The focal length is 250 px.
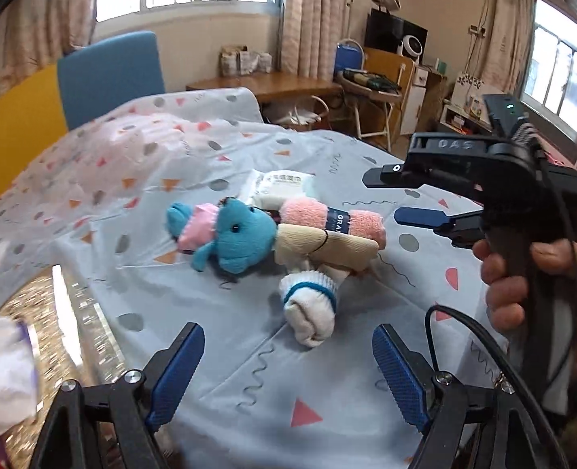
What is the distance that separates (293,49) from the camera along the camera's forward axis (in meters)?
1.106

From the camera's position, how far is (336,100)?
1461 millimetres

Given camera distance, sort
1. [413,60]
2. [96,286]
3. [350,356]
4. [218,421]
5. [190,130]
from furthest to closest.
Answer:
[413,60] → [190,130] → [96,286] → [350,356] → [218,421]

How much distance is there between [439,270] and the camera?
0.930 feet

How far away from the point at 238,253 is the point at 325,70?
144.6cm

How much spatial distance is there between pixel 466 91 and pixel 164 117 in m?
2.690

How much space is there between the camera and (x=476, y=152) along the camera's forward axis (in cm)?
10.4

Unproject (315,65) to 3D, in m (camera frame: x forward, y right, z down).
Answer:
(1.189, 0.153, -0.977)

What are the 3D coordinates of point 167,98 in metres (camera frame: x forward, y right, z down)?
(0.589, -0.349, -0.407)

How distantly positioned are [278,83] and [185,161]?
0.763 meters

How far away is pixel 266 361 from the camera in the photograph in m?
0.200

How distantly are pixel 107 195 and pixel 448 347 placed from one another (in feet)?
1.872

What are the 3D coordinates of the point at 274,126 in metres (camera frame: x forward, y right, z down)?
(0.652, -0.040, -0.305)

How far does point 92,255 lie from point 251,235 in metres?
0.237

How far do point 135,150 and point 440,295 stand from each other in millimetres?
546

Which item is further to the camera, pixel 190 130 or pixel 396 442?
pixel 190 130

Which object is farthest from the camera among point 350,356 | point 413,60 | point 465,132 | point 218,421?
point 465,132

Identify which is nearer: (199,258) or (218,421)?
(218,421)

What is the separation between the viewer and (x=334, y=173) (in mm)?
431

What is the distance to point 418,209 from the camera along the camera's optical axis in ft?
0.729

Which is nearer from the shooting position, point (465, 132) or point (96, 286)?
point (96, 286)

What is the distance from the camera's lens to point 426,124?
2.147 meters

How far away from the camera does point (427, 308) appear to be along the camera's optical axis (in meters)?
0.243
